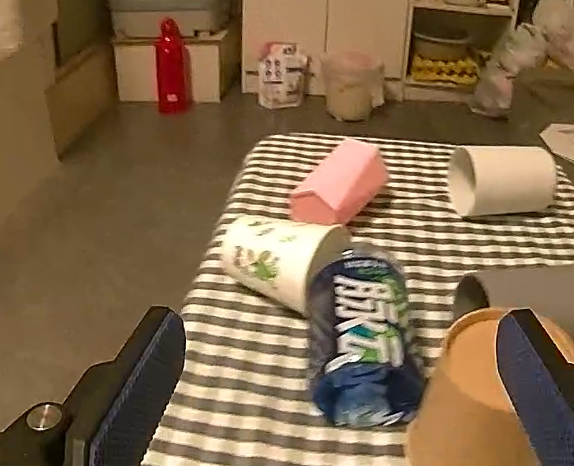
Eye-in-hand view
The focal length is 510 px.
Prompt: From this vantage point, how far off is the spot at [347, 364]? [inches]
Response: 10.4 inches.

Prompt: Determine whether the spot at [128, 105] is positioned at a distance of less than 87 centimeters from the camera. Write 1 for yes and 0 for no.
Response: 0

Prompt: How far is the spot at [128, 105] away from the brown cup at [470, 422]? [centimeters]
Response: 209.0 centimeters.

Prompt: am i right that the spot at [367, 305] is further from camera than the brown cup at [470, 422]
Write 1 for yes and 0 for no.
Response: 1

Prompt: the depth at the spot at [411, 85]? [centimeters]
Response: 207.1 centimeters.

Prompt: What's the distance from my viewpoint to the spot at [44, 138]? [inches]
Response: 59.5 inches.

